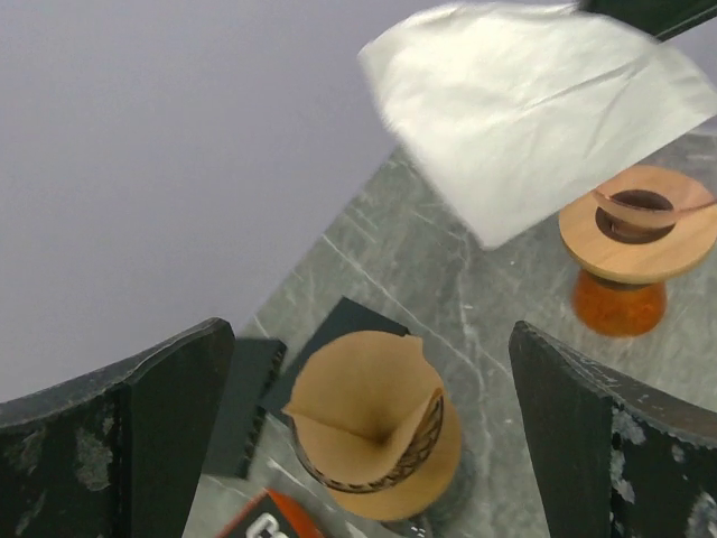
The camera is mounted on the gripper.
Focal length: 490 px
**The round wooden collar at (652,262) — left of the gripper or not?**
no

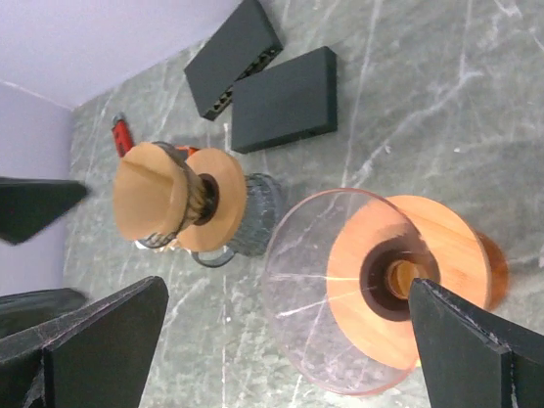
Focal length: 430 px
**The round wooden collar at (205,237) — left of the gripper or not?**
yes

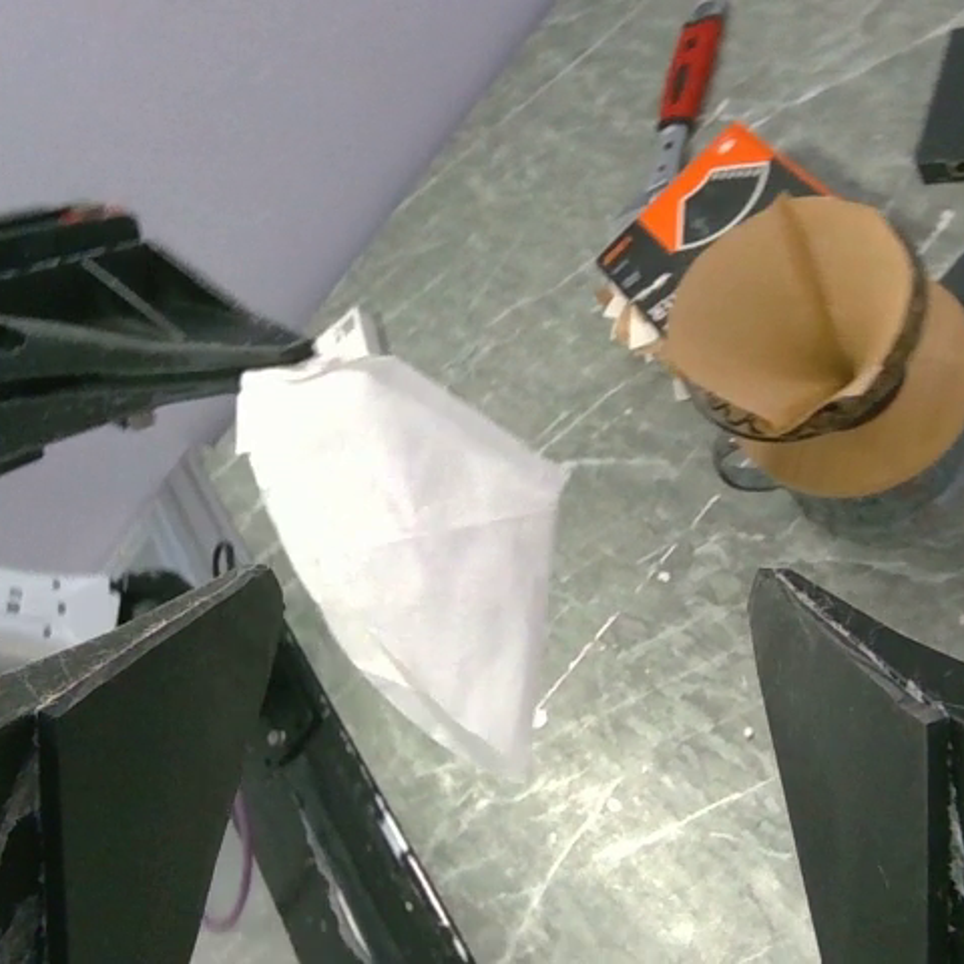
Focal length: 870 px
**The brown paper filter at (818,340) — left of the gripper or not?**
no

